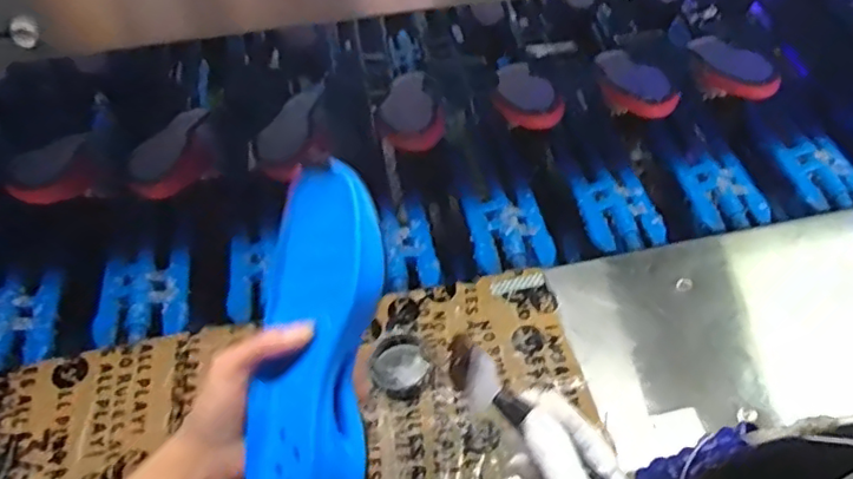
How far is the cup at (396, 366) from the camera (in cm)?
64.3
